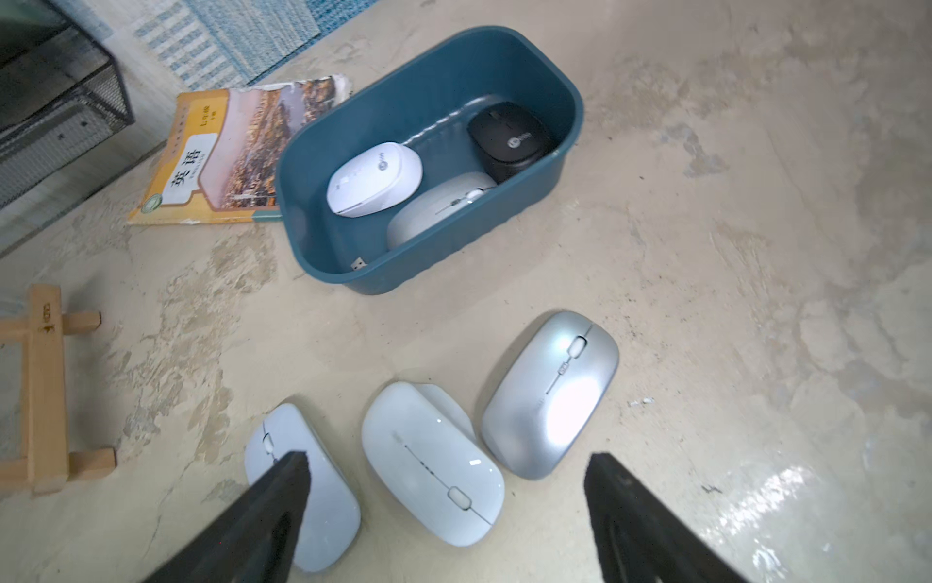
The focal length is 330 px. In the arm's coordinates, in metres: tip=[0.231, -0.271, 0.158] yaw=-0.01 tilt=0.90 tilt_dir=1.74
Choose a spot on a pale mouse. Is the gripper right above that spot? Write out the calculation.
Pale mouse: pixel (428, 454)
Going straight down, the gripper lands at: (494, 448)
Gap right in the picture ≈ -0.041 m
Gap up in the picture ≈ -0.002 m
Picture right, in the arm's axes = (cos(yaw), sin(yaw)) = (cos(-0.01), sin(-0.01)) = (1.000, -0.010)
Picture up, in the arm's axes = (-sin(yaw), cos(yaw)) = (0.010, 1.000)
Move = gap right × picture right + gap up × picture up = -0.041 × (1.000, -0.010) + (-0.002) × (0.010, 1.000) = (-0.041, -0.002) m
New position = tip + move = (0.231, -0.271) + (-0.041, -0.002) = (0.190, -0.273) m
Distance to move = √((-0.041)² + (-0.002)²) = 0.041 m
Lined up (within 0.02 m)? 0.041 ≥ 0.02, so no
